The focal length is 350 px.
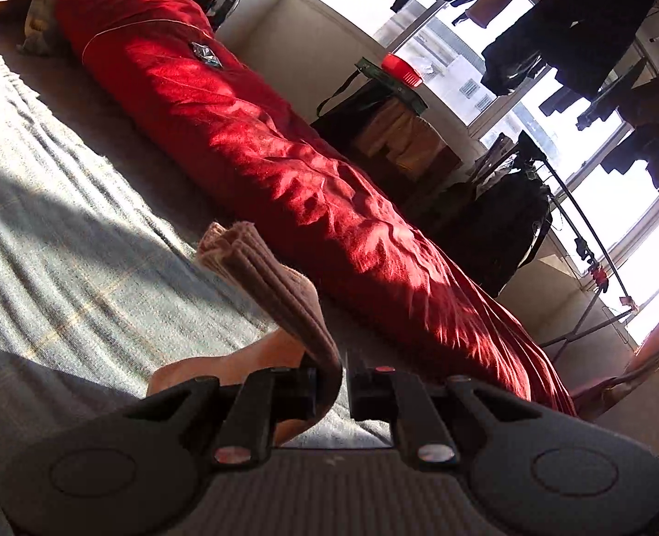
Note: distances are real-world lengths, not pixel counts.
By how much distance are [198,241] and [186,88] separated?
0.975 feet

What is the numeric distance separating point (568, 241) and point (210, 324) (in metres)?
2.64

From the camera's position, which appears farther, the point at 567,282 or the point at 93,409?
the point at 567,282

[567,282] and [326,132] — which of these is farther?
[567,282]

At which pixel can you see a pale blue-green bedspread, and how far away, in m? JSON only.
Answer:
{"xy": [51, 218], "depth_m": 0.280}

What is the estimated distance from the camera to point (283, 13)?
182.8 centimetres

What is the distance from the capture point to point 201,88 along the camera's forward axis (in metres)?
0.55

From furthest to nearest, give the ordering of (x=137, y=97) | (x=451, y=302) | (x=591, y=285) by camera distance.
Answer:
(x=591, y=285) → (x=451, y=302) → (x=137, y=97)

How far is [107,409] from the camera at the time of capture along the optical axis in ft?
0.71

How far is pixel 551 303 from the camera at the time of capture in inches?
94.57

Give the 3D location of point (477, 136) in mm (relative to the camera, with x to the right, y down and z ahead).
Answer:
(983, -884, 2036)

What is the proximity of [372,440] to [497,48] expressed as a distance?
1.78 metres

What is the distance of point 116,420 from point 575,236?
275.5cm

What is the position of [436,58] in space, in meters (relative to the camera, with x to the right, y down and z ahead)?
(0.684, -1.351, 1.853)

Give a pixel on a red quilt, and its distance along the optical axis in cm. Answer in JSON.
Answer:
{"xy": [264, 158], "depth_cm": 55.9}

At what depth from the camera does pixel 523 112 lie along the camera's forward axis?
1.90 meters

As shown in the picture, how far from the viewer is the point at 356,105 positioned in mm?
1510

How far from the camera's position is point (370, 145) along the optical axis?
1566 millimetres

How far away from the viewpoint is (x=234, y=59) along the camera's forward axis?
2.547 feet
